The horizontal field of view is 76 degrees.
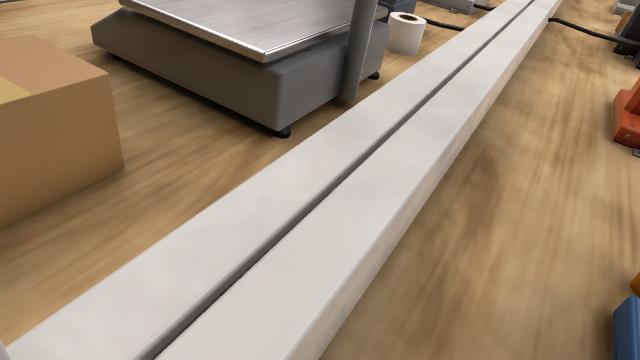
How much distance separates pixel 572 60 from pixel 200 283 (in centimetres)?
103.9

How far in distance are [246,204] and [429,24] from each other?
0.900 metres

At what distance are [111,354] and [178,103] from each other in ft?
1.273

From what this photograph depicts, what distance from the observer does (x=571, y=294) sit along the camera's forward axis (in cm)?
36.0

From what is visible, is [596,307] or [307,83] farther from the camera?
[307,83]

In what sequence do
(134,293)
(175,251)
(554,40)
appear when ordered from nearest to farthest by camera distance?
(134,293), (175,251), (554,40)

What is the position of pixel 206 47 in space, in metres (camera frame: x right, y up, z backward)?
(-0.131, 0.153, -0.472)

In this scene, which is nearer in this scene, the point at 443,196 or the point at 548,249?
the point at 548,249

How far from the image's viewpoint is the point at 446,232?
0.401 metres

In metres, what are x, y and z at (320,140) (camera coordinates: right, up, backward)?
(0.000, 0.034, -0.357)

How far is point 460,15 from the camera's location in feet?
3.752

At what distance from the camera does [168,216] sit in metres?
0.360

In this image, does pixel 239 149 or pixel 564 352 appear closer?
pixel 564 352

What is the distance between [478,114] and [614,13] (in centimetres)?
147.9

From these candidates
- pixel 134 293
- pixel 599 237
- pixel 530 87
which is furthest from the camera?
pixel 530 87

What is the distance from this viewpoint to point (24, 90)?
0.986 feet

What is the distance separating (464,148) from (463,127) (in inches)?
4.56

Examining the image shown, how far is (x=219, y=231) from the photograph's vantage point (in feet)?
0.831

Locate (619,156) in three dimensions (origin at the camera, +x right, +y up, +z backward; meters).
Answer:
(0.434, 0.034, -0.593)

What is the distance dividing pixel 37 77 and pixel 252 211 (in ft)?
0.680

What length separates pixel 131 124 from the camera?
0.465m

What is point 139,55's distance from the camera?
54.2cm

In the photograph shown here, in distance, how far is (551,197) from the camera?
1.572 ft
